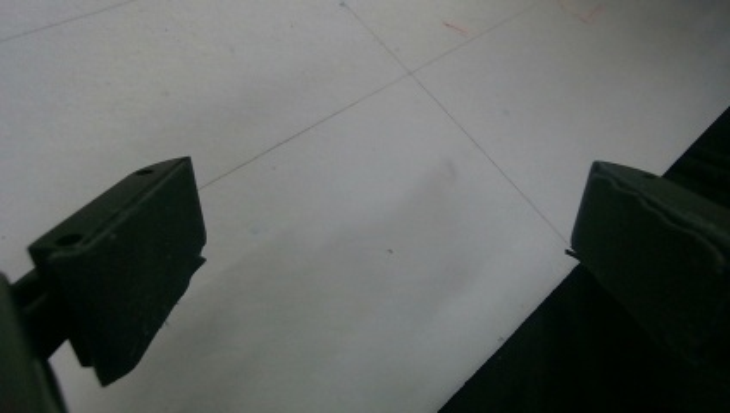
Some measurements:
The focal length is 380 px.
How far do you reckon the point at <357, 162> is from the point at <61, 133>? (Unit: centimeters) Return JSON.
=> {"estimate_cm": 10.4}
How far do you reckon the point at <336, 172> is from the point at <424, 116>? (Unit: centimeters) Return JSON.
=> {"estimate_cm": 4.9}
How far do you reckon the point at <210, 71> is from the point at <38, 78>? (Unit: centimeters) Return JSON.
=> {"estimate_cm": 5.9}
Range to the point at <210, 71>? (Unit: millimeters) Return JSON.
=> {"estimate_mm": 150}
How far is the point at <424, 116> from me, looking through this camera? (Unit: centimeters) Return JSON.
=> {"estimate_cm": 16.1}
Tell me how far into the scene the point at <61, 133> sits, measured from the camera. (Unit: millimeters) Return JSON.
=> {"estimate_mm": 128}
